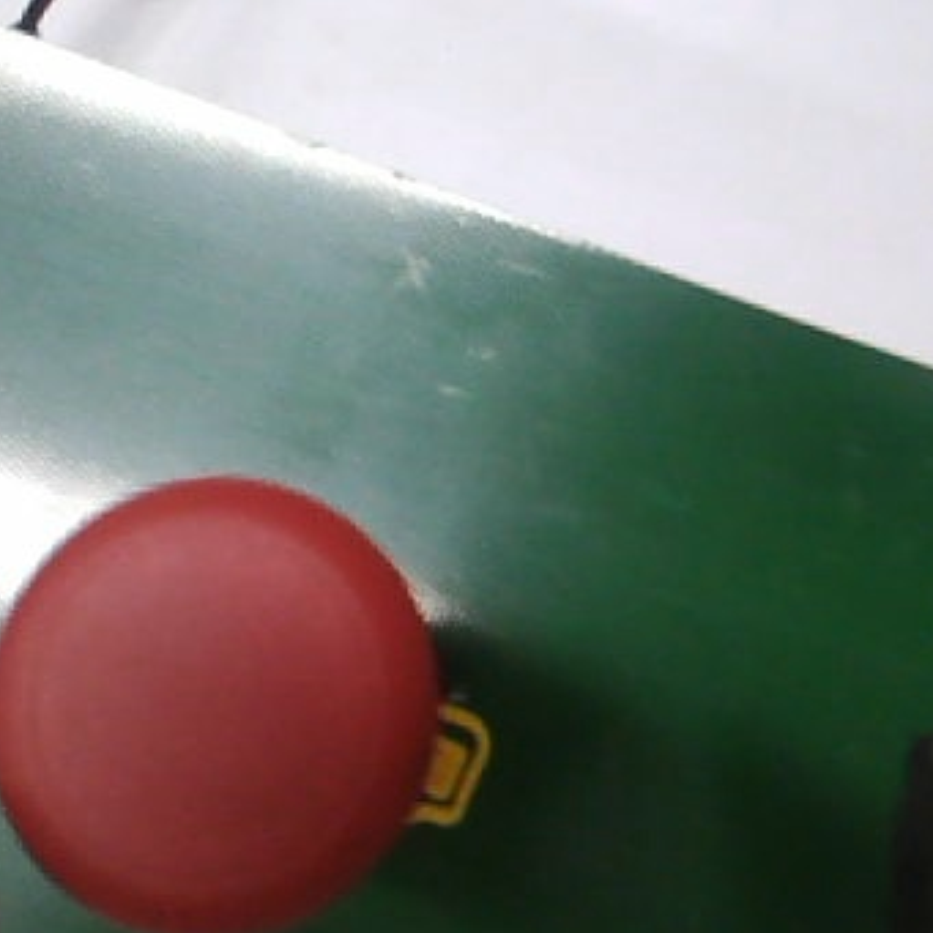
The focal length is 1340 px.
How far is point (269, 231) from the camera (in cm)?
19.3
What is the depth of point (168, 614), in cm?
10.4
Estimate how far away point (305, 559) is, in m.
0.106
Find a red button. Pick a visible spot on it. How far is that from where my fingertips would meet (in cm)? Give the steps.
Where the fingertips would meet: pixel (464, 860), depth ≈ 11.7 cm
Red button: pixel (214, 701), depth ≈ 10.3 cm
Ahead = object depth - fingertip depth = 10.3 - 11.7 = -1.4 cm
Right of the fingertips ≈ -1.9 cm
Down from the fingertips ≈ -1.6 cm
Total distance = √(ahead² + right² + down²) = √((-1.4)² + (-1.9)² + (-1.6)²) = 2.9 cm
